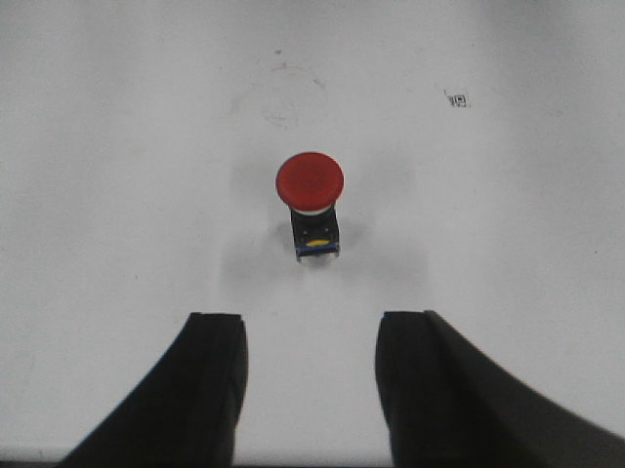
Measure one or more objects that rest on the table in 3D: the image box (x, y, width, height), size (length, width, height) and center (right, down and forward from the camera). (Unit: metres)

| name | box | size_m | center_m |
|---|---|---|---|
| small bottle with red cap | [275, 152, 69, 109] | [0.040, 0.036, 0.076] | [0.000, -0.012, 0.304] |

